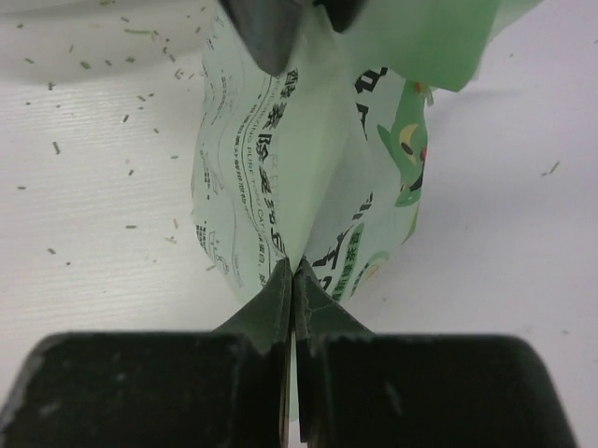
the bag @ (x=279, y=160) distance from viewpoint:
12.9 centimetres
depth order pixel (x=532, y=173) vs pixel (x=18, y=187) - farther:
pixel (x=532, y=173)
pixel (x=115, y=319) distance to camera:
30.2 centimetres
pixel (x=25, y=246) distance from viewpoint:
28.7 centimetres
